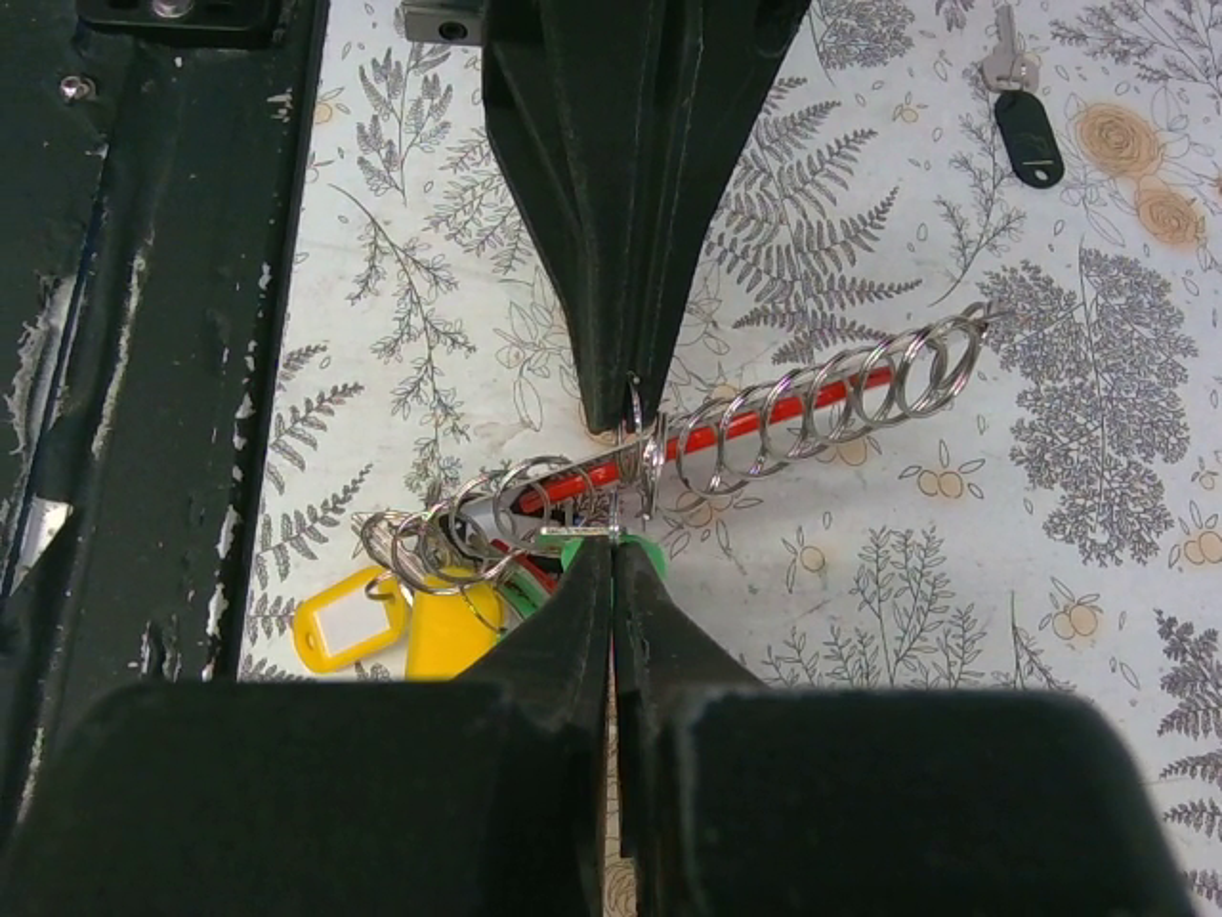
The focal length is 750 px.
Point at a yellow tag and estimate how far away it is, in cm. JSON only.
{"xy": [340, 625], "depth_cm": 21.0}
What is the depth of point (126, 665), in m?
0.215
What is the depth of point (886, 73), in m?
0.318
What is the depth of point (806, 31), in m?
0.322
